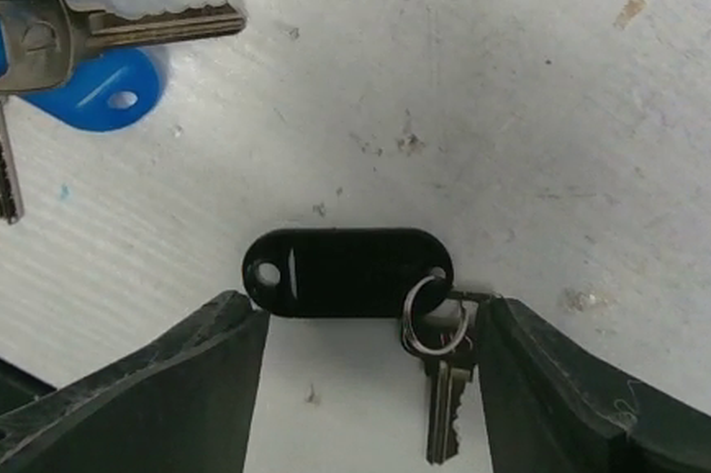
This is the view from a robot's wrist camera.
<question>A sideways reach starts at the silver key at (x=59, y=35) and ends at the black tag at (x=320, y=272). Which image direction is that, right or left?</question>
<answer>right</answer>
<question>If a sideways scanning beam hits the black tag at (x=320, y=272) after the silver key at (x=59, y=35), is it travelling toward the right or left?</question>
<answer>right</answer>
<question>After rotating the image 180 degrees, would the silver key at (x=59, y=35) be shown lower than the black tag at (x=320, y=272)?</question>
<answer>yes</answer>
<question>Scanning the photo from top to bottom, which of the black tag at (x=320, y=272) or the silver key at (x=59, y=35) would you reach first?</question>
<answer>the silver key</answer>
